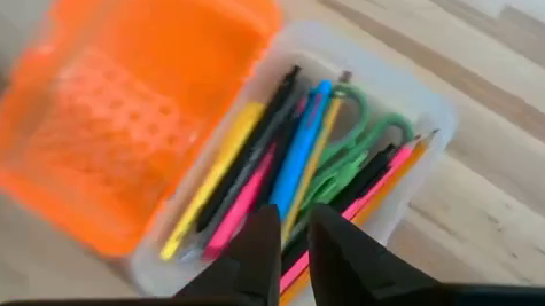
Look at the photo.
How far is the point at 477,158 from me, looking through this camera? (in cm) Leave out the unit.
26.7
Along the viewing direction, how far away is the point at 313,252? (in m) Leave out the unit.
0.090
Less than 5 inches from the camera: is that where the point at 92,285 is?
No
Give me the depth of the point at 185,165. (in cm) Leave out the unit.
27.6
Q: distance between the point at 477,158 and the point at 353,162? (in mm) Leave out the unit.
92
